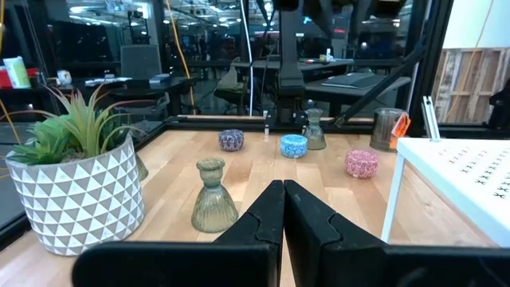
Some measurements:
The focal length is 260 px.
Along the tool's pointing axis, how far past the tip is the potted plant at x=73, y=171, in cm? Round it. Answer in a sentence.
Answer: Looking down the gripper's axis, the fingertips are behind the potted plant at x=73, y=171 by 16 centimeters.
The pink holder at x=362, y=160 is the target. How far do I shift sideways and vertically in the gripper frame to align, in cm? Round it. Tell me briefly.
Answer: The gripper should go 19 centimeters right and 14 centimeters down.
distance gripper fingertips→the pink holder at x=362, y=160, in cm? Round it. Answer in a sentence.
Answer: Measured at the fingertips, my distance to the pink holder at x=362, y=160 is 43 centimeters.
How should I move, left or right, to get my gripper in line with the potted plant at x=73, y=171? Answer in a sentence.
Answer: To center on the potted plant at x=73, y=171, the arm must translate left.
